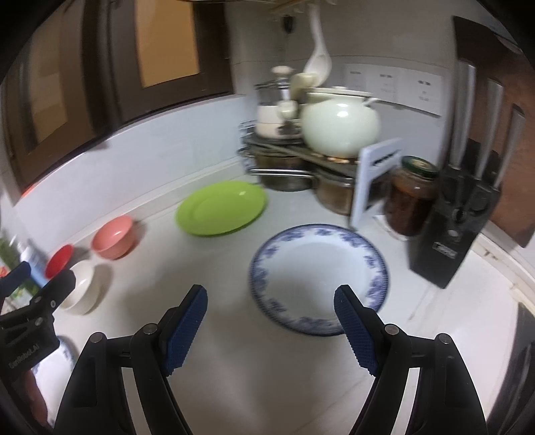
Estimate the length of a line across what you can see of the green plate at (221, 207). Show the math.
Actual span ≈ 21.6 cm
Edges: (176, 223), (265, 193)
Apparent span = √((265 − 176)² + (223 − 193)²) = 94 px
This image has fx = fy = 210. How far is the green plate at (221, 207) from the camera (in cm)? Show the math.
Depth = focal length × actual span / apparent span = 210 × 21.6 / 94 = 48.3 cm
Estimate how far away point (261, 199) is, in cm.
46.9
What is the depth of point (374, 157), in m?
0.285
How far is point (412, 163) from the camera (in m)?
0.291
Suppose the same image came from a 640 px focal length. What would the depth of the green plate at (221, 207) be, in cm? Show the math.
Depth = focal length × actual span / apparent span = 640 × 21.6 / 94 = 147.1 cm
